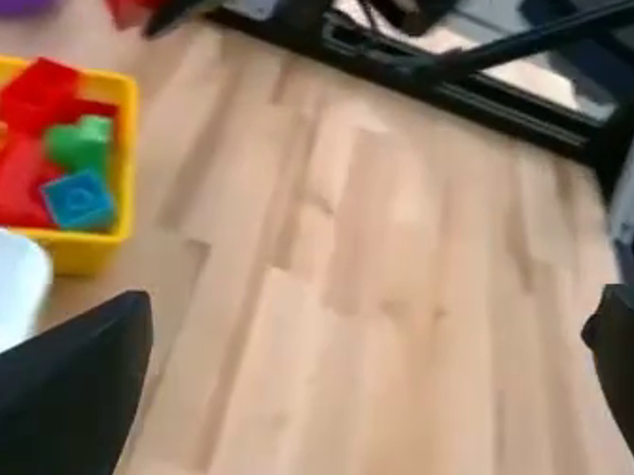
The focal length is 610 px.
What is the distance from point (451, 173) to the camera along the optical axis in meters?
0.588

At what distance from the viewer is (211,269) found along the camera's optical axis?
0.429m

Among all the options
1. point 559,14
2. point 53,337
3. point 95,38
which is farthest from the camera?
point 559,14

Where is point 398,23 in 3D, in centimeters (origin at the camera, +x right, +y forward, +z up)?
(3.4, 25.5, 9.0)

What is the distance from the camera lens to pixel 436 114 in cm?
64.5

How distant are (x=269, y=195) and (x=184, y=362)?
16.3 centimetres

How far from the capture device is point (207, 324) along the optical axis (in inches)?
15.79

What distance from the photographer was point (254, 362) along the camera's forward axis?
39.6 centimetres

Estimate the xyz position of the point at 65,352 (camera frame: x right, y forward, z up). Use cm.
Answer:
(-3.3, 8.0, -1.5)

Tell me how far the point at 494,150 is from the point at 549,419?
11.69 inches

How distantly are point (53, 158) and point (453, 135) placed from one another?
0.403 metres

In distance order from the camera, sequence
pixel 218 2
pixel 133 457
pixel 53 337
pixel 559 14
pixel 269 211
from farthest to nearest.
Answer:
1. pixel 559 14
2. pixel 269 211
3. pixel 133 457
4. pixel 218 2
5. pixel 53 337

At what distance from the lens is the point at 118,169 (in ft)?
1.288

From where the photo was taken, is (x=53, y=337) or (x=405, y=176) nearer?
(x=53, y=337)

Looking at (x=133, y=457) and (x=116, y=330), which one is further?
(x=133, y=457)

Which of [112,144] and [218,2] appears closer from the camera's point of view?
[218,2]

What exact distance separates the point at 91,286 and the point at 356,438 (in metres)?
0.191

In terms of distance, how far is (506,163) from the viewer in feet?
2.069

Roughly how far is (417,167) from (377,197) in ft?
0.228

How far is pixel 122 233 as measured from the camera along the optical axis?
1.156ft

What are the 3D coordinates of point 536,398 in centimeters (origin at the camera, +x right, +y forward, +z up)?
(15.9, 45.0, -11.6)

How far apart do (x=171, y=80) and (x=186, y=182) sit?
4.92 inches

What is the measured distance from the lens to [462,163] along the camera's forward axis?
0.605 meters
